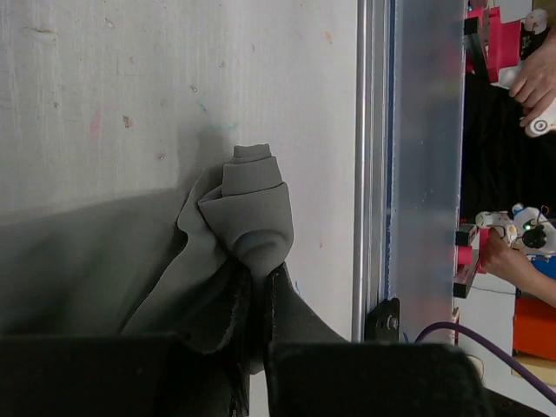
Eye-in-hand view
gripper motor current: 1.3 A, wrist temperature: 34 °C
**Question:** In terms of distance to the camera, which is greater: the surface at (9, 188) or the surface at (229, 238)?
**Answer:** The surface at (229, 238)

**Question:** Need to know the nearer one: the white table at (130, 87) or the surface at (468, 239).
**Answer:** The white table at (130, 87)

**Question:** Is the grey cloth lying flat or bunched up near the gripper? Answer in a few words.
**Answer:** Bunched up and creased

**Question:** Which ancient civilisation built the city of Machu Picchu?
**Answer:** Machu Picchu was built by the Inca.

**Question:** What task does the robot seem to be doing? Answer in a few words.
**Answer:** Handling a grey cloth

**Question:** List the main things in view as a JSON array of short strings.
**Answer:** ["grey cloth", "black gripper", "white tabletop", "metal rail", "purple cable", "people's hands"]

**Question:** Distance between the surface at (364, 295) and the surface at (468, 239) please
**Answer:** Roughly 54.7 cm

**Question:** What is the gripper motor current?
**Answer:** The gripper motor current is 1.3 A.

